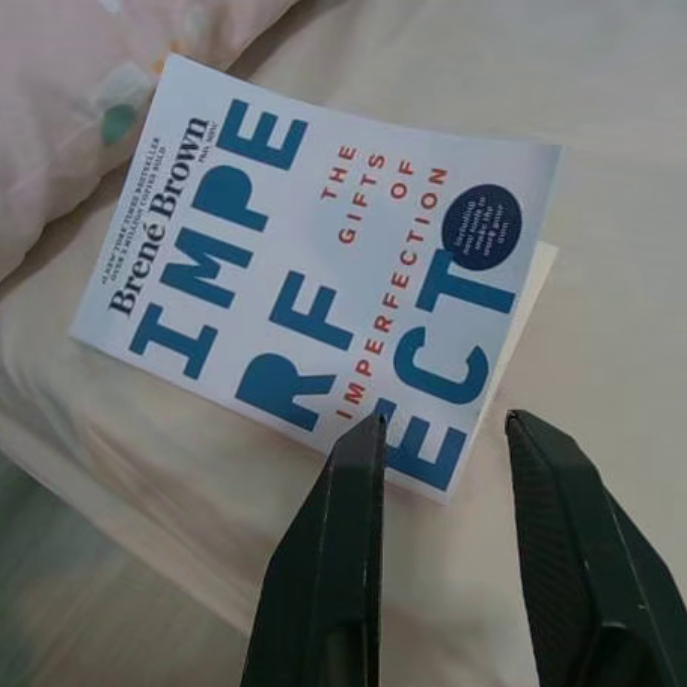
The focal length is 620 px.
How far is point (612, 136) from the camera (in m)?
0.350
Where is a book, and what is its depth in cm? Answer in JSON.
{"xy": [315, 267], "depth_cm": 25.8}
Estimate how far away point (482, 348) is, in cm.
23.1
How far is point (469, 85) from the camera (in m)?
0.381
